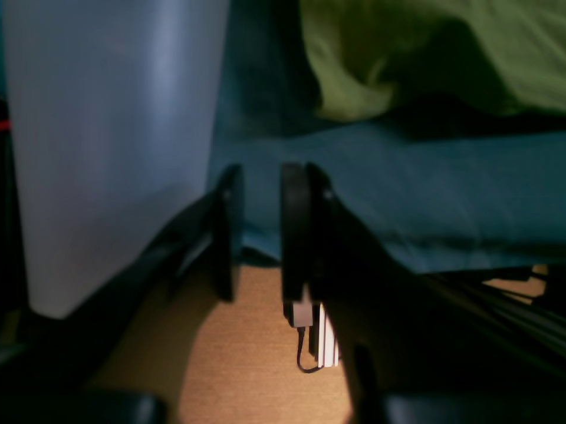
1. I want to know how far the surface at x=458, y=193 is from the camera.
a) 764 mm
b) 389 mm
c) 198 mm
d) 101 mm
c)
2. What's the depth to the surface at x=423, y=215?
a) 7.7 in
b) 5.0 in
a)
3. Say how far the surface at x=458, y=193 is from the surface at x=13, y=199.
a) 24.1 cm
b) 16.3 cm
a)
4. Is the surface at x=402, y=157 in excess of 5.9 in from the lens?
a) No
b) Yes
b)
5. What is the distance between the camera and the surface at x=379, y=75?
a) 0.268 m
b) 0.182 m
b)
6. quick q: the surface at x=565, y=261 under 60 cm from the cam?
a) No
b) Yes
b)
